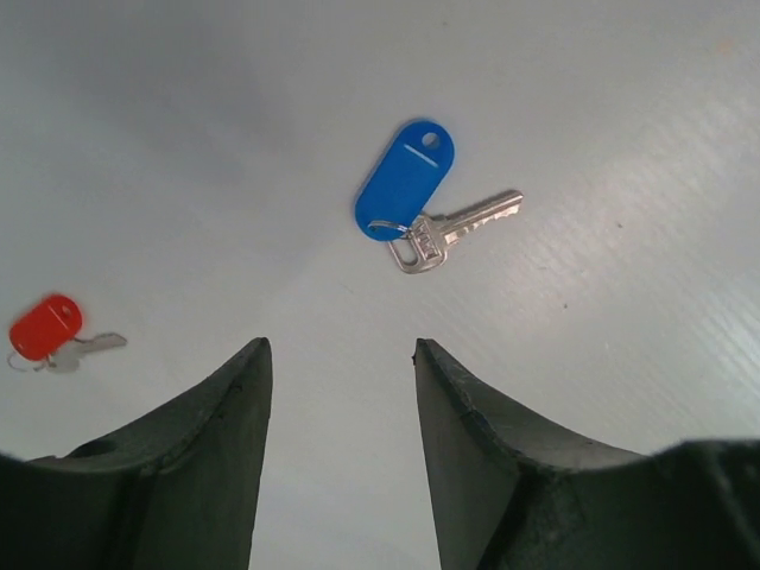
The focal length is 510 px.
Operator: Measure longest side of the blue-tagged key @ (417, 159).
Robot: 0.048 m.
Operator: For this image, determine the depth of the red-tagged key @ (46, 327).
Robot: Maybe 0.247 m.
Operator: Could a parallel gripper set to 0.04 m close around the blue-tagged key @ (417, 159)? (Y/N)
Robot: Y
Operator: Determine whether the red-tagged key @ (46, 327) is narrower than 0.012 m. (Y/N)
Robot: N
